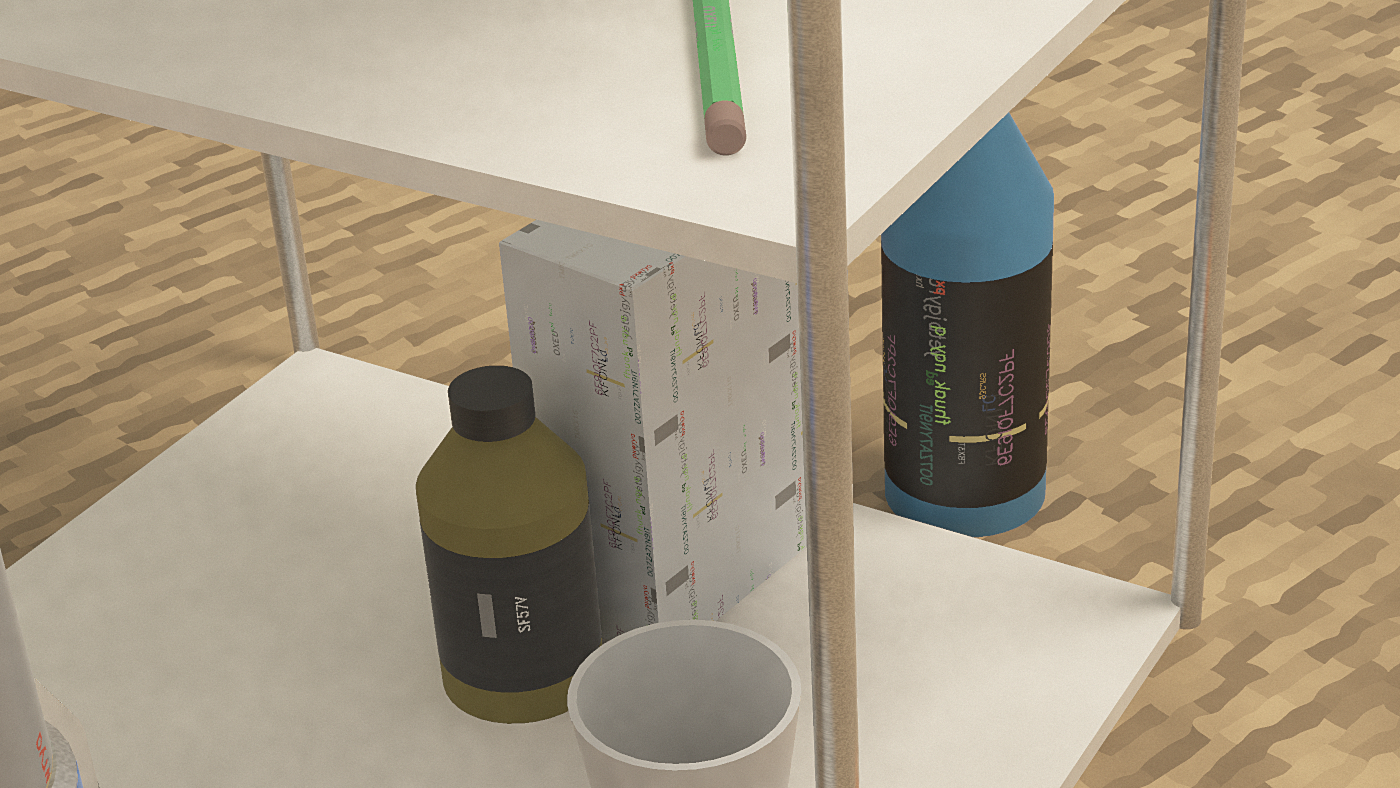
Of pixel (1363, 506) and pixel (717, 270), the one in front from the camera's view is pixel (717, 270).
Comparing how far pixel (61, 52) and the bottle near (970, 342) are from the camera, the farther is the bottle near (970, 342).
The camera sees the box near (665, 414) at a depth of 867mm.
